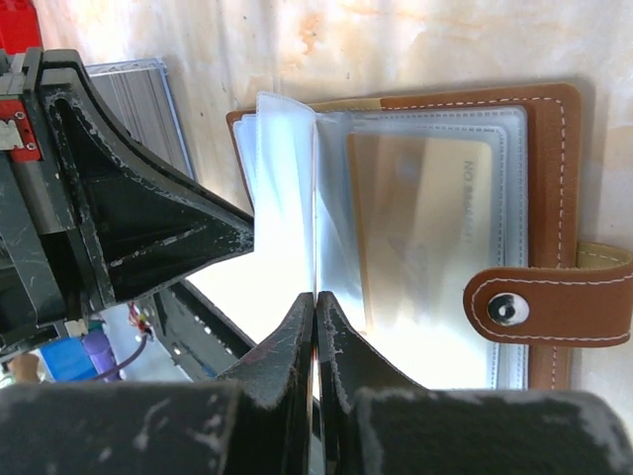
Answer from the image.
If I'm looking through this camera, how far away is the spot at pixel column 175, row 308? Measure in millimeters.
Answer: 431 millimeters
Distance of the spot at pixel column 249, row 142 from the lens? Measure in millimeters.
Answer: 203 millimeters
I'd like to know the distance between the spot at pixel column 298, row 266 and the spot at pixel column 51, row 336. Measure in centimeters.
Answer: 38.1 centimeters
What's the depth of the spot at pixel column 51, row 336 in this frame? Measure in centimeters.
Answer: 44.9 centimeters
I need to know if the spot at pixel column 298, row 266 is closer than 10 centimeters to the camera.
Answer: no
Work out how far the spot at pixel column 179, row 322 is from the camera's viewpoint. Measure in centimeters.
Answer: 43.3 centimeters
